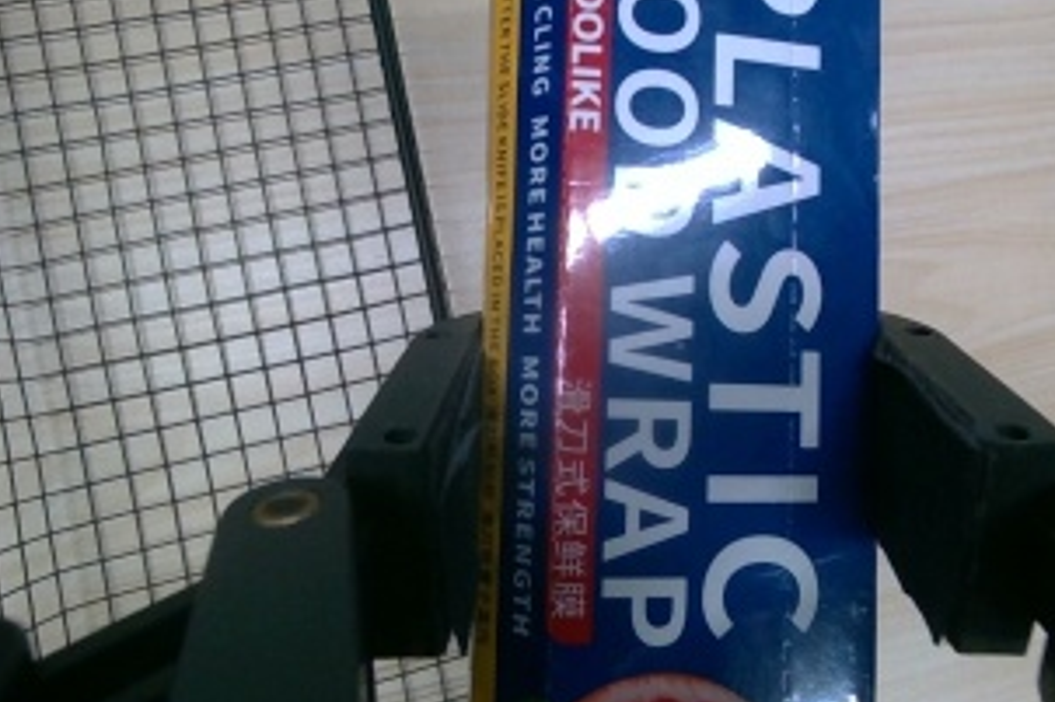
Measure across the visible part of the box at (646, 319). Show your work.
Actual size ≈ 4.8 cm
Endpoints: (487, 318), (875, 322)
Size in the image = sqrt((875 - 487)^2 + (322 - 318)^2) = 388 px
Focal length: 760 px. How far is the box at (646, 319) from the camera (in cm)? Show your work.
Depth = focal length * actual size / size in the image = 760 * 4.8 / 388 = 9.4 cm
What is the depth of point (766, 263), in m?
0.09
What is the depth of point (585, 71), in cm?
9.0
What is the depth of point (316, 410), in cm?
26.9
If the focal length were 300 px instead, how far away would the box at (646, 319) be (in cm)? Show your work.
Depth = focal length * actual size / size in the image = 300 * 4.8 / 388 = 3.7 cm
